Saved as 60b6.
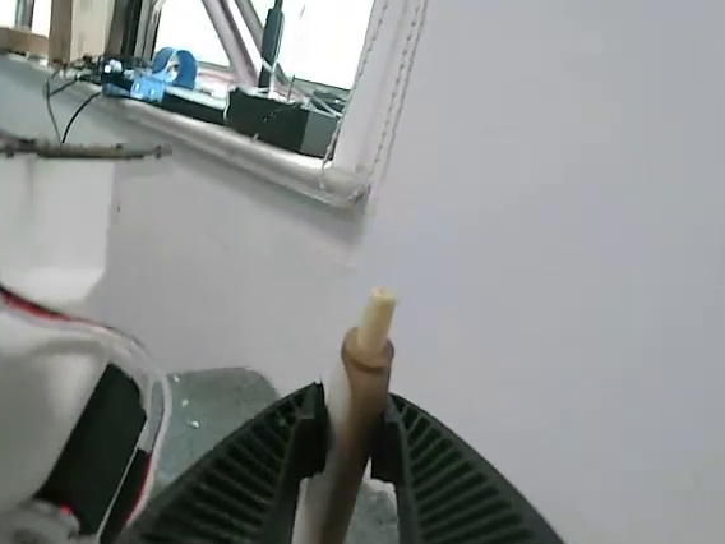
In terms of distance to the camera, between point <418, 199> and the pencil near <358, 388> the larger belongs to point <418, 199>.
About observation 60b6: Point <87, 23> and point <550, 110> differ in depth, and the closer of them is point <550, 110>.
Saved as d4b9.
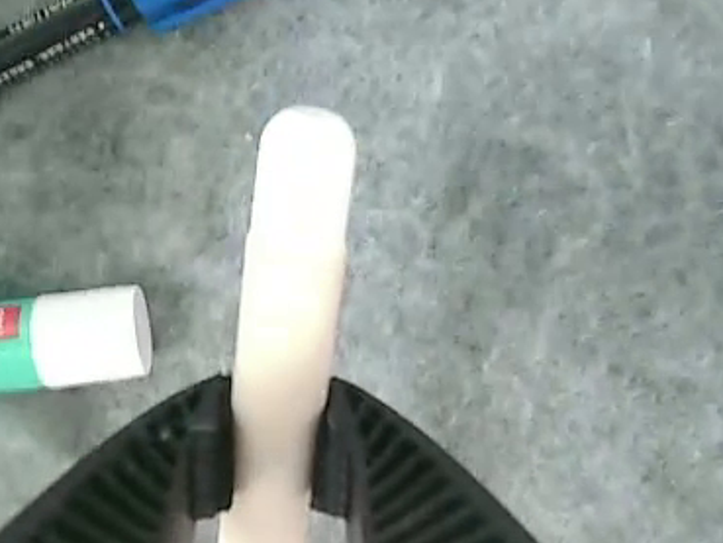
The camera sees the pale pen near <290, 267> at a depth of 12.3 cm.
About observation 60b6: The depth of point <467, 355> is 48.1 cm.
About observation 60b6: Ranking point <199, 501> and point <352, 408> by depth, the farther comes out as point <352, 408>.
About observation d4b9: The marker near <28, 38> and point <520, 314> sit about 12.3 cm from each other.
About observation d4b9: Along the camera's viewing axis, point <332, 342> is 13.0 cm out.
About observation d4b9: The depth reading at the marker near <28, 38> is 18.2 cm.
